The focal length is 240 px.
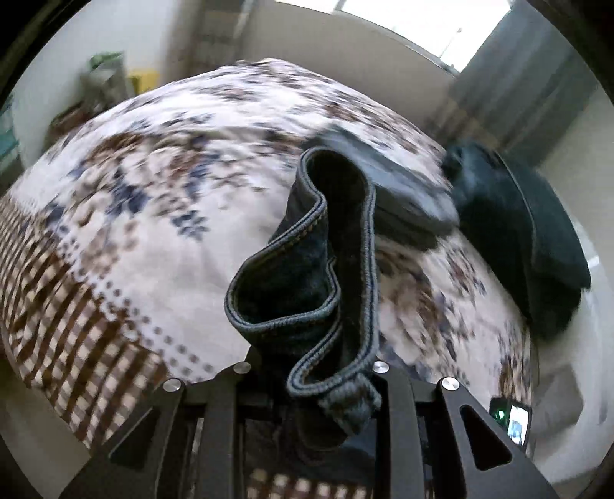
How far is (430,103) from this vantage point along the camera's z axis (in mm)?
1171

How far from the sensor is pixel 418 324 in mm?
419

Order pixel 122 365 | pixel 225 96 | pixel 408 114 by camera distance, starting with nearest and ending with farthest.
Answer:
pixel 122 365, pixel 225 96, pixel 408 114

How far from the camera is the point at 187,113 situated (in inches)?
19.63

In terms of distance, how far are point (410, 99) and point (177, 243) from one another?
65.53 inches

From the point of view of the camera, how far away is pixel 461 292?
0.537 metres

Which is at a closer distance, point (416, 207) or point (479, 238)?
point (416, 207)

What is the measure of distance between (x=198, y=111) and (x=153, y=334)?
1.986 ft

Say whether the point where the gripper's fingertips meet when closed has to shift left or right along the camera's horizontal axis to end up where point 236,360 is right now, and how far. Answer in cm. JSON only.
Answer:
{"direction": "left", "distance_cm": 9.1}

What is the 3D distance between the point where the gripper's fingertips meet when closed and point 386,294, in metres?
0.332

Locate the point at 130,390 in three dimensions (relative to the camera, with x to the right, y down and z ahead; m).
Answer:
(-0.210, 0.154, 0.185)

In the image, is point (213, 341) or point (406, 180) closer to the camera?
point (213, 341)

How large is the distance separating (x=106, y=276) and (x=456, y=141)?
6.215 feet

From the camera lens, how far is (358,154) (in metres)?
0.421

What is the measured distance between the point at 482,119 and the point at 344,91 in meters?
0.989

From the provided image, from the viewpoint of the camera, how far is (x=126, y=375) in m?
0.192

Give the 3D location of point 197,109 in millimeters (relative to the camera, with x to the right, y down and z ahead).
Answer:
(-325, -442, 528)

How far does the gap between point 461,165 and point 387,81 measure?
91.1 cm

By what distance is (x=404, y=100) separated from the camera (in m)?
1.245

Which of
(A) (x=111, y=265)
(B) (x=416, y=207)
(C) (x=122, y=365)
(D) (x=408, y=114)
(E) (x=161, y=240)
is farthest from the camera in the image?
(D) (x=408, y=114)

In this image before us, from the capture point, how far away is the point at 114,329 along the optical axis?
21.3cm

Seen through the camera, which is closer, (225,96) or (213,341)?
(213,341)

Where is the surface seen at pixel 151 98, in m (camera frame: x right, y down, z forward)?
(-0.538, -0.554, 0.522)

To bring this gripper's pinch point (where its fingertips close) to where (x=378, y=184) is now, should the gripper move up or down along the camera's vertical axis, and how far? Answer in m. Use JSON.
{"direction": "up", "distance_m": 0.164}

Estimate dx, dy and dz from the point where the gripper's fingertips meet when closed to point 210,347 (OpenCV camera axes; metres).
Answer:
(-0.124, 0.075, 0.133)

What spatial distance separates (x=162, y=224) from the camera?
0.319 metres

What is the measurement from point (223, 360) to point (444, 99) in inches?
70.30
